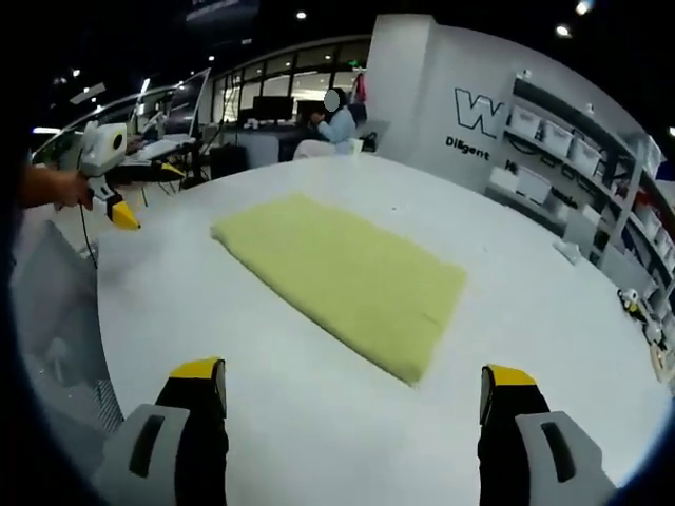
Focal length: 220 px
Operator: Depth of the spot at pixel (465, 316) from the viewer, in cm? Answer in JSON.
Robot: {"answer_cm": 26.0}
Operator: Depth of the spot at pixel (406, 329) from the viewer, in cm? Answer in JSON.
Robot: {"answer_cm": 23.1}
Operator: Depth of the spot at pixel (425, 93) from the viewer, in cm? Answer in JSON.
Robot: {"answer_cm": 192.3}
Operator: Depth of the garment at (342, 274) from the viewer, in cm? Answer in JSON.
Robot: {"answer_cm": 28.9}
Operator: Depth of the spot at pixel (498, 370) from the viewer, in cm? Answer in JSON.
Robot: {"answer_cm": 8.5}
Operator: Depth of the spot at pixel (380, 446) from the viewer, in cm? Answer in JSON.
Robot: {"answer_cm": 13.3}
